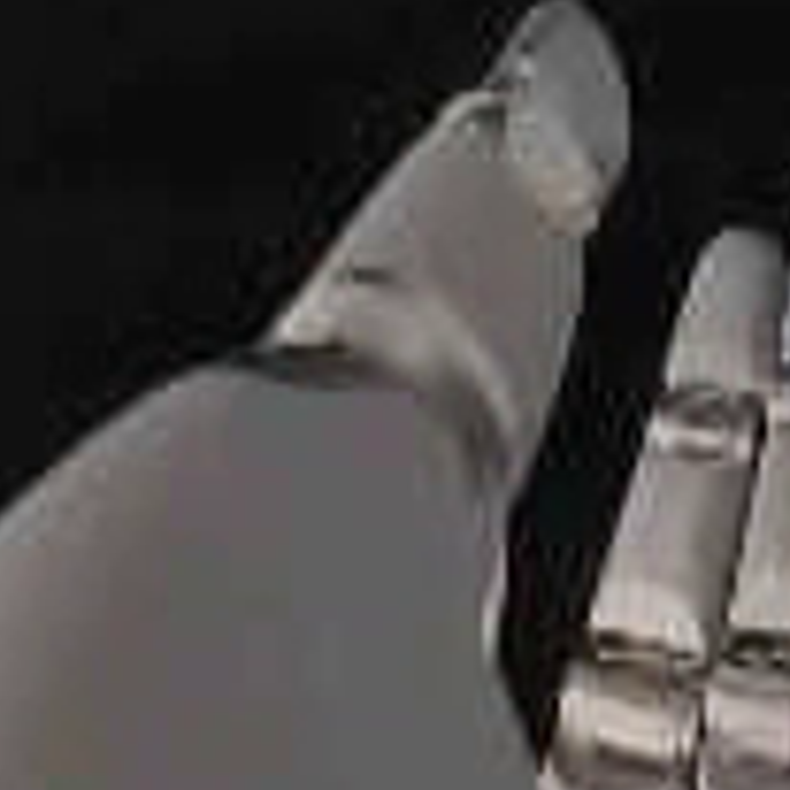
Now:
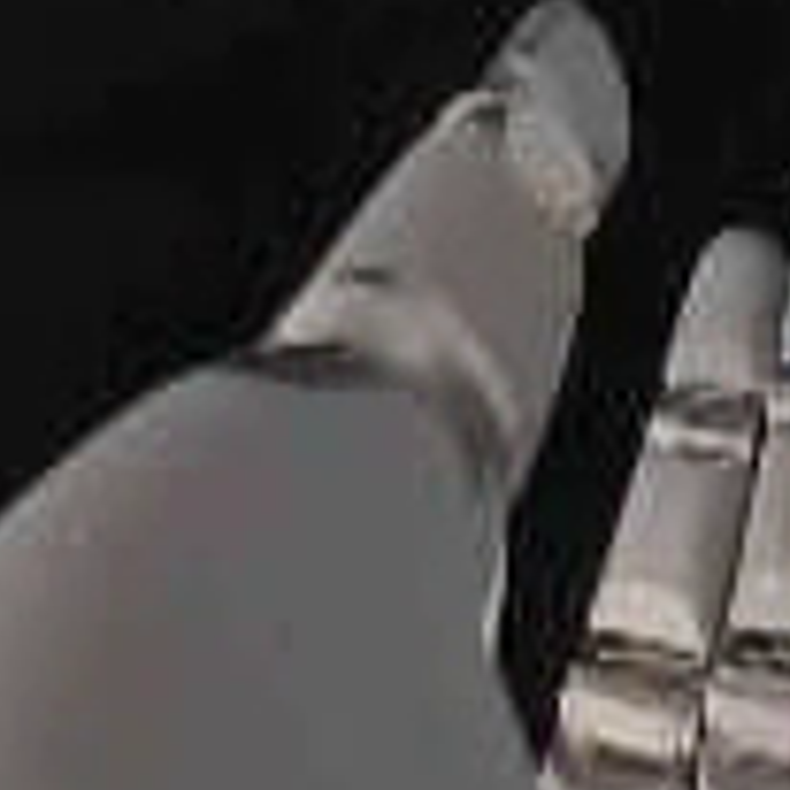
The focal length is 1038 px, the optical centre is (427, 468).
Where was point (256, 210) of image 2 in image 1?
[259, 209]
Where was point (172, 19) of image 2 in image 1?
[175, 17]
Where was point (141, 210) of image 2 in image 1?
[144, 209]
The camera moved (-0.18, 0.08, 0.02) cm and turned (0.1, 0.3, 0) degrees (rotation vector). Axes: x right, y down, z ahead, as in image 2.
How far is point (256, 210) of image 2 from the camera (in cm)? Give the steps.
In image 1: (259, 209)
Lens distortion: too large to triangulate
Depth by eye ≈ 77.1 cm
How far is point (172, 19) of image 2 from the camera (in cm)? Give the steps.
In image 1: (175, 17)
Lens distortion: too large to triangulate
Depth by eye ≈ 85.3 cm
